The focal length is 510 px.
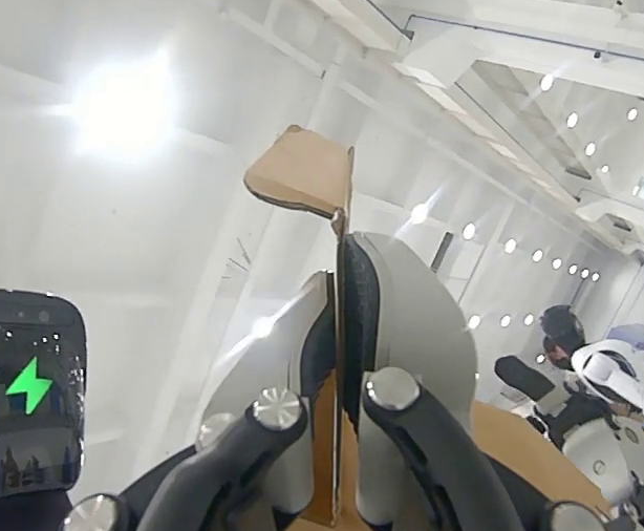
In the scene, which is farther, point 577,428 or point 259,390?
point 577,428

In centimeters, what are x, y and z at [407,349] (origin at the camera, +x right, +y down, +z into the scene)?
(1.9, 1.7, 10.2)

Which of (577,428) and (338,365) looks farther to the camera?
(577,428)

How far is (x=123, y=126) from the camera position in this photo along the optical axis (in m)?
4.008

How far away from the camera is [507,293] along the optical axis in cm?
757.6

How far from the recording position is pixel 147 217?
437.5 cm

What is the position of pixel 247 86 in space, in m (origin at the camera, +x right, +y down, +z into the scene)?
(-0.619, -1.616, 4.500)

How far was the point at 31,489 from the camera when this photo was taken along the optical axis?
1.541 ft

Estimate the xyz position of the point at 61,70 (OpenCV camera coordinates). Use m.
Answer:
(-1.906, -1.454, 3.660)

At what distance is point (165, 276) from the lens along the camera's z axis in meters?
4.672

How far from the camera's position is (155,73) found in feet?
13.213

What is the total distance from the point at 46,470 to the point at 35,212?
155.33 inches

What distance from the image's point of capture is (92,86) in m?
3.813

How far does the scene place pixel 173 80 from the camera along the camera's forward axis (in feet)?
13.532

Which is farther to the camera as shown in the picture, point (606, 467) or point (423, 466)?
point (606, 467)

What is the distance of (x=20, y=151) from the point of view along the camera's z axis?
12.003ft

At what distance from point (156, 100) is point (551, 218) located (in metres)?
6.070

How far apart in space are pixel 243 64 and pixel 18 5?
5.846ft

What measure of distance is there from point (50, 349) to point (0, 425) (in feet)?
0.302

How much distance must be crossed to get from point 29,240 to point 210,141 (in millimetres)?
1706

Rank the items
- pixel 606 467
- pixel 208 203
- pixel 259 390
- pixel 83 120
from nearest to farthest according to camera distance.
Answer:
pixel 259 390, pixel 606 467, pixel 83 120, pixel 208 203

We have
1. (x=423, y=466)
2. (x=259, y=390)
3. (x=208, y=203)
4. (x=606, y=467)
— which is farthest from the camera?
(x=208, y=203)

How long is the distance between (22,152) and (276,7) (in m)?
2.445
